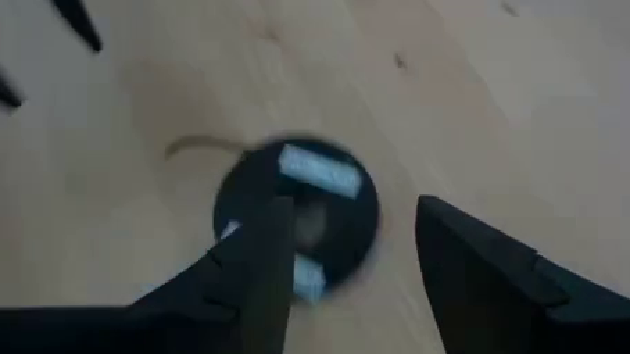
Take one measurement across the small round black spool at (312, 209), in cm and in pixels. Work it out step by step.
Physical span ~ 6.4 cm
Opposite edges: (232, 169), (372, 240)
Apparent span = sqrt((372 - 232)**2 + (240 - 169)**2) = 157 px
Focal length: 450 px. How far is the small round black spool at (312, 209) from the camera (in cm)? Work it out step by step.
Depth = focal length * physical span / apparent span = 450 * 6.4 / 157 = 18.3 cm
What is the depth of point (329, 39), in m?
0.247
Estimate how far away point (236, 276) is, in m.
0.065
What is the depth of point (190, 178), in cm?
22.2
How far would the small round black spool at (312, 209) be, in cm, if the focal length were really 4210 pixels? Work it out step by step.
Depth = focal length * physical span / apparent span = 4210 * 6.4 / 157 = 171.6 cm
